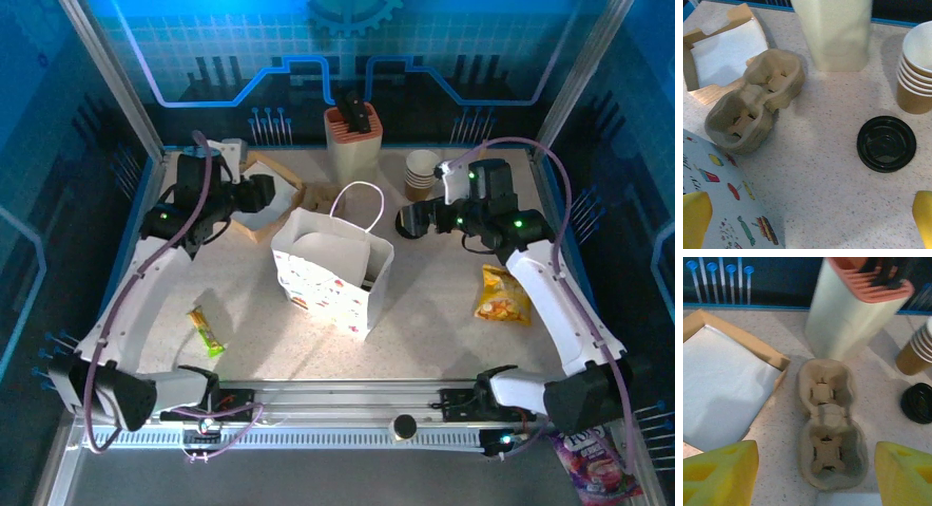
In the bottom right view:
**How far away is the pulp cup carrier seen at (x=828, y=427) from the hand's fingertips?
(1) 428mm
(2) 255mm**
2

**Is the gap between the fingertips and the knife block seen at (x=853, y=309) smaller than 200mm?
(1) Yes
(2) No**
2

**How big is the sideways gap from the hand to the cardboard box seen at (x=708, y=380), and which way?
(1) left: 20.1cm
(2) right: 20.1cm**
1

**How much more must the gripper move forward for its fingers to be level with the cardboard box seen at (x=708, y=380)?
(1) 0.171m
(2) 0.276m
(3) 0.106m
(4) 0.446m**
2

